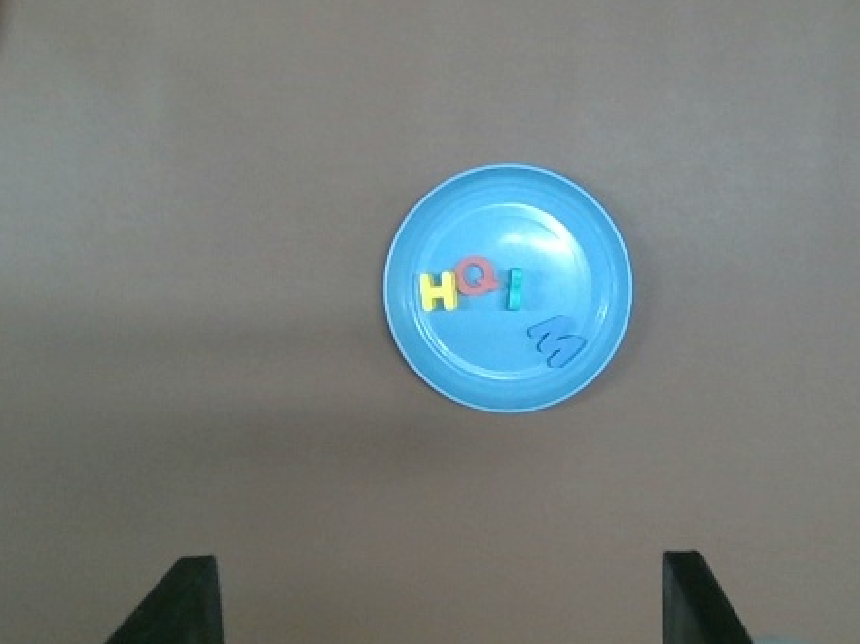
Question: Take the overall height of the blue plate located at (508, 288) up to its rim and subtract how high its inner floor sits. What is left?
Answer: 18mm

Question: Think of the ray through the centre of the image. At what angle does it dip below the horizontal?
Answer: 80°

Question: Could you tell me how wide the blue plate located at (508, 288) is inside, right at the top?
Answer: 185mm

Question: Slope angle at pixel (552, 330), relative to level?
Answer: 6°

